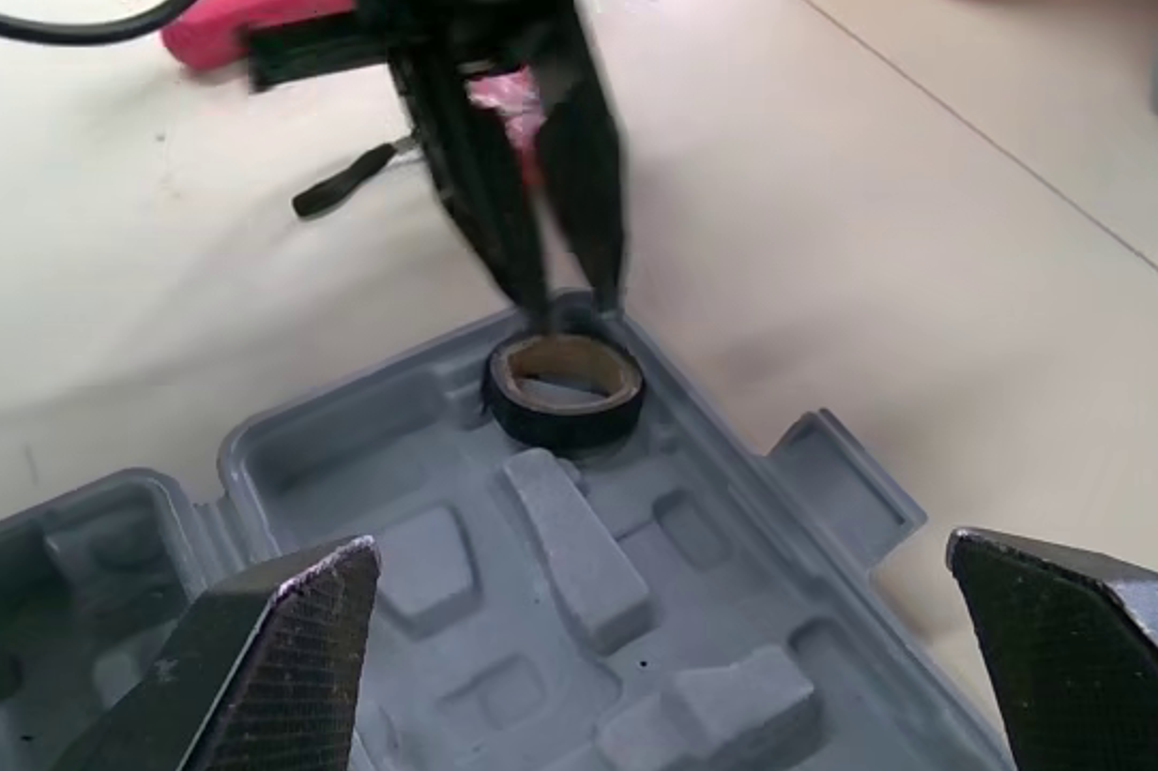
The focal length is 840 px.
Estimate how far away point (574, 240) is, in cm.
20.5
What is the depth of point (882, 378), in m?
0.256
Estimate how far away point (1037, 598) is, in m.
0.083
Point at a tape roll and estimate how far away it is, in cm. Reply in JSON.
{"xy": [564, 418], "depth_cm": 22.4}
